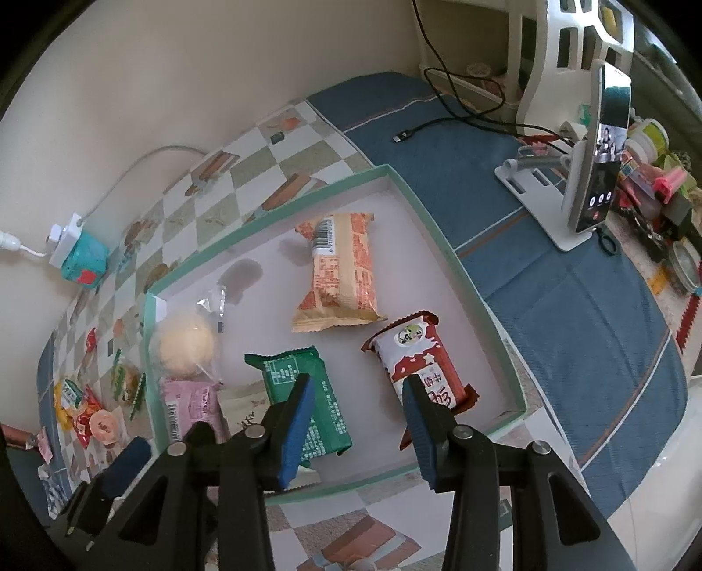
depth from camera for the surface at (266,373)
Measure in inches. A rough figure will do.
About 6 in.
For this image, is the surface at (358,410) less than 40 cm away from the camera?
Yes.
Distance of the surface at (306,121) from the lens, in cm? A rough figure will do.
The surface at (306,121) sits about 32 cm away.
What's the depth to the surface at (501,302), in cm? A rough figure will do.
The camera is 19 cm from the surface at (501,302).
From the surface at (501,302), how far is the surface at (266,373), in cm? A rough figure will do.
I'd say 18 cm.
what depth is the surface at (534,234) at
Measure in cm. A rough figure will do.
Approximately 20 cm.
